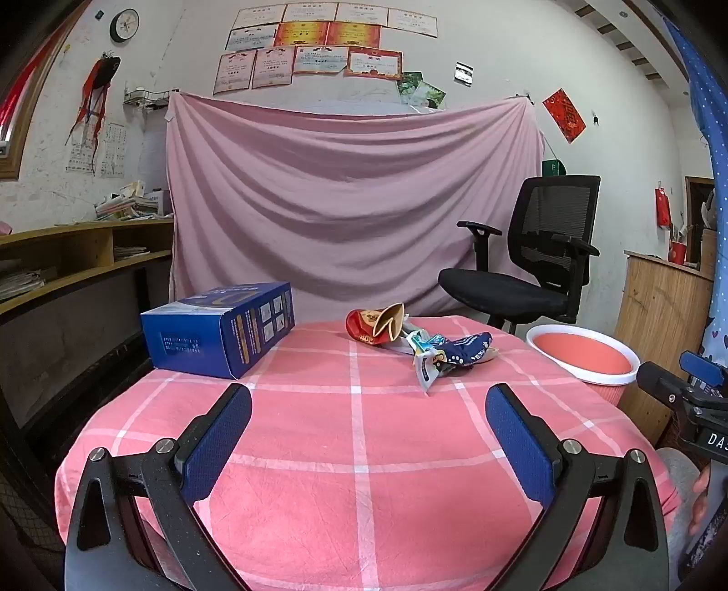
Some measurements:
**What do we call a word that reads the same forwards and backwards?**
A word that reads the same in both directions is called a palindrome.

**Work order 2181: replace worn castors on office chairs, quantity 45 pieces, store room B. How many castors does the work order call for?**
45 pieces

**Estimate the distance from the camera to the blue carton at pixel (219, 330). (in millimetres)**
Measured from the camera, the blue carton at pixel (219, 330) is 252 millimetres away.

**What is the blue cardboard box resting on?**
The blue box is on the surface covered with a pink checked cloth.

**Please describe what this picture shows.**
An open two-fingered gripper faces a pink checked cloth with a blue box and some crumpled packets on it, with a black office chair, a hanging pink sheet and certificates on the wall behind.

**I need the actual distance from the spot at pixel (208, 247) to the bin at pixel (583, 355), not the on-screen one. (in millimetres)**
The segment joining the spot at pixel (208, 247) and the bin at pixel (583, 355) has a length of 1366 millimetres.

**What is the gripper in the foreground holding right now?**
Nothing, its jaws are open

